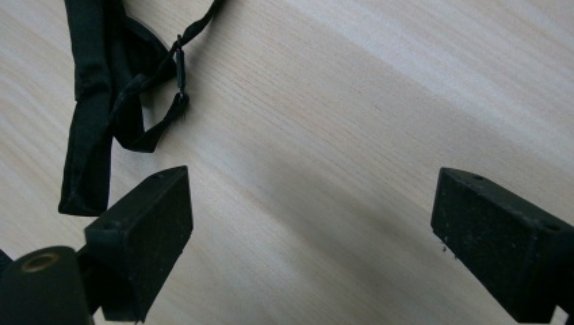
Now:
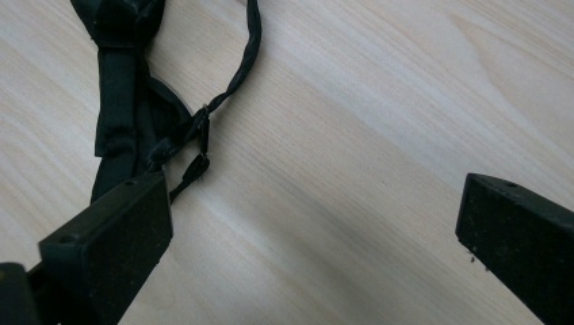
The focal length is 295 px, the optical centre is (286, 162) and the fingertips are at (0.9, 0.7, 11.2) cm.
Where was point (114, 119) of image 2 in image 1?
[86, 57]
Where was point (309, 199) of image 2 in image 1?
[297, 132]
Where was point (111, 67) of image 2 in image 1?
[78, 2]
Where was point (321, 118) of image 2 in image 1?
[305, 43]
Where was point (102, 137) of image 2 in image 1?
[77, 78]
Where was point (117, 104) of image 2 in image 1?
[87, 41]
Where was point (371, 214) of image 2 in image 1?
[365, 143]
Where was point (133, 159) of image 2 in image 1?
[109, 97]
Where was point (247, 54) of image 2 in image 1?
out of view
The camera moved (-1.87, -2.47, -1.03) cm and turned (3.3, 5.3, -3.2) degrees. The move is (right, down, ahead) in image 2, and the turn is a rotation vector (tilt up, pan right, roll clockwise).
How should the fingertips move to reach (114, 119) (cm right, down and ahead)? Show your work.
In image 1: (86, 57)
Lens distortion: small
With the camera's turn undone = (86, 57) rotated by (-3.3, -5.3, 3.2) degrees = (54, 57)
Disparity in y = 57 − 119 = -62 px
Pixels from centre = 57 − 162 = -105 px
Depth = (focal length × move down − pixels from centre × move ahead) ÷ disparity = (295 × (-2.47) − (-105) × (-1.03)) ÷ (-62) = (-728.65 − 108.15) ÷ (-62) = -836.8 ÷ (-62) = 13.5 cm
Right of the camera = (x − centre x) × depth ÷ focal length = (114 − 286) × 13.5 ÷ 295 = -7.9 cm
Down from the camera = (y − centre y) × depth ÷ focal length = (119 − 162) × 13.5 ÷ 295 = -2.0 cm
From the fingertips = (right, down, depth) − fingertips = (-7.9, -2.0, 13.5) − (0.9, 0.7, 11.2) = (-8.8, -2.7, 2.3) cm
Would the fingertips close on that exact spot? no
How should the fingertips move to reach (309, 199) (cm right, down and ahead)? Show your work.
In image 1: (297, 132)
Lens distortion: small
With the camera's turn undone = (297, 132) rotated by (-3.3, -5.3, 3.2) degrees = (271, 149)
Disparity in y = 149 − 199 = -50 px
Pixels from centre = 149 − 162 = -13 px
Depth = (focal length × move down − pixels from centre × move ahead) ÷ disparity = (295 × (-2.47) − (-13) × (-1.03)) ÷ (-50) = (-728.65 − 13.39) ÷ (-50) = -742.04 ÷ (-50) = 14.8 cm
Right of the camera = (x − centre x) × depth ÷ focal length = (309 − 286) × 14.8 ÷ 295 = 1.2 cm
Down from the camera = (y − centre y) × depth ÷ focal length = (199 − 162) × 14.8 ÷ 295 = 1.9 cm
From the fingertips = (right, down, depth) − fingertips = (1.2, 1.9, 14.8) − (0.9, 0.7, 11.2) = (0.3, 1.2, 3.6) cm
Would the fingertips close on that exact spot? no
